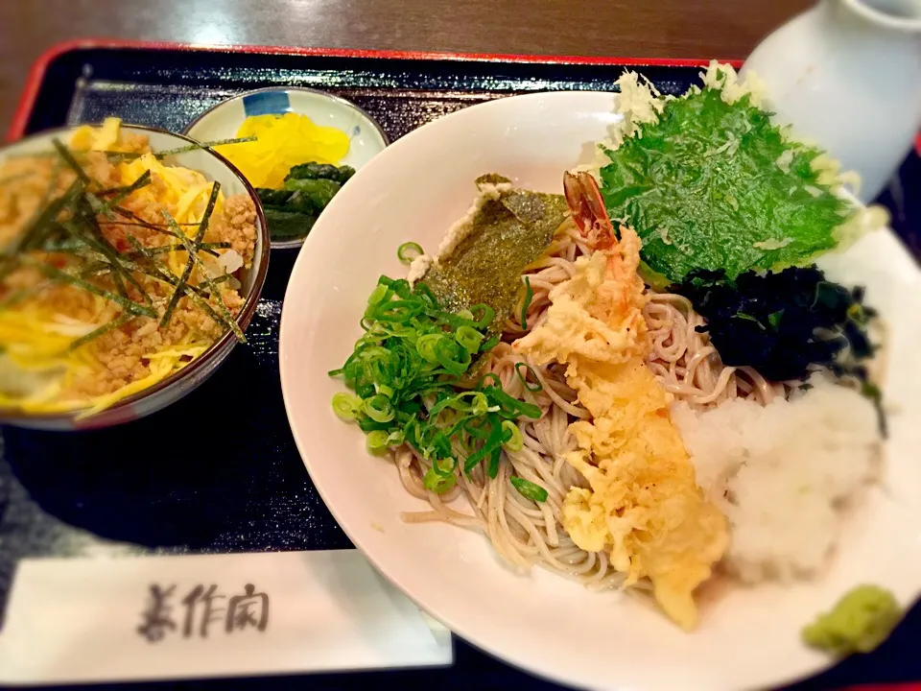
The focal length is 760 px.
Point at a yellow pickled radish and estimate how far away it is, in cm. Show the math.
Pixel: (282, 147)
Endpoints: (219, 153), (347, 137)
Size in the image = sqrt((347 - 219)^2 + (153 - 137)^2) = 129 px
Physical size ≈ 6.0 cm
Distance from the camera = focal length * physical size / size in the image = 760 * 6.0 / 129 = 35.3 cm
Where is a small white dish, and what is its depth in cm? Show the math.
Pixel: (303, 106)
Endpoints: (201, 113), (386, 134)
Size in the image = sqrt((386 - 201)^2 + (134 - 113)^2) = 186 px
Physical size ≈ 9.0 cm
Distance from the camera = focal length * physical size / size in the image = 760 * 9.0 / 186 = 36.8 cm
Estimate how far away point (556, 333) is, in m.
0.263
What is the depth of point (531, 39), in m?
0.373
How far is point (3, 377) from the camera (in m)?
0.216
